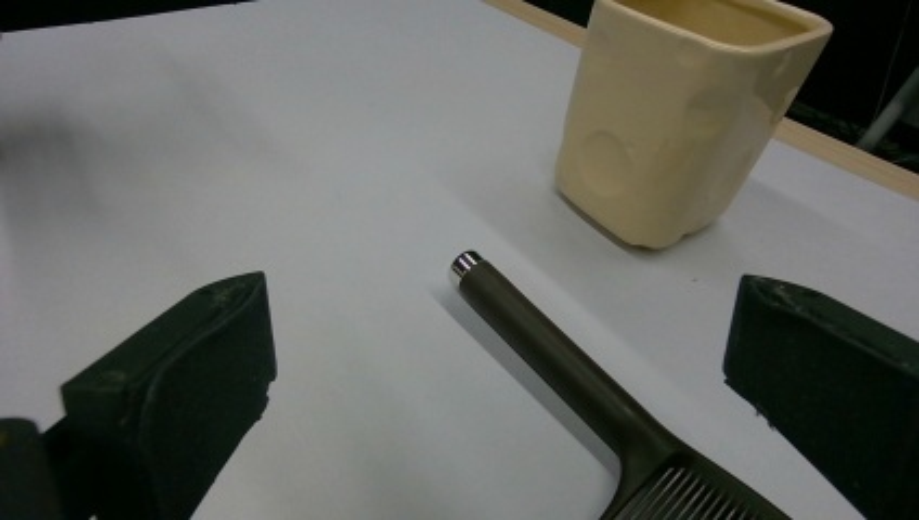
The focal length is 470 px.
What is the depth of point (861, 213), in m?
0.29
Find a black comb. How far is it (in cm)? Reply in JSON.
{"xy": [675, 484], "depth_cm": 15.6}
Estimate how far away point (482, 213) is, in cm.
26.8
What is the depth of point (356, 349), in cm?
20.0
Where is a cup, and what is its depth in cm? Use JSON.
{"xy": [694, 70], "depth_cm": 18.1}
